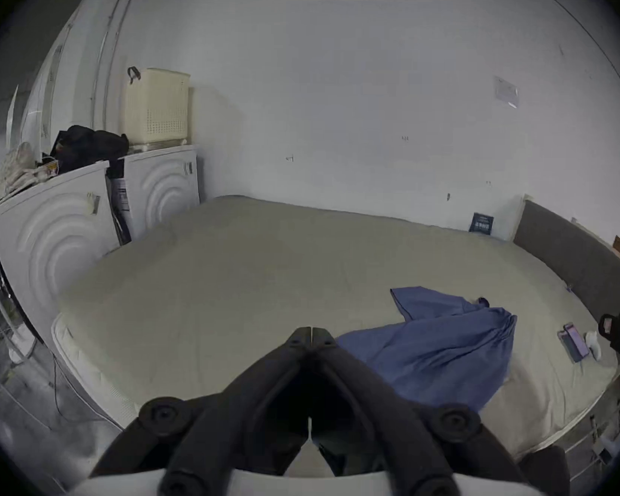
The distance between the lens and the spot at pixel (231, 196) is 48.8 inches.
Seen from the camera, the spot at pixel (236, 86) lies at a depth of 39.4 inches.
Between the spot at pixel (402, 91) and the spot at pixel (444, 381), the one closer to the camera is the spot at pixel (444, 381).
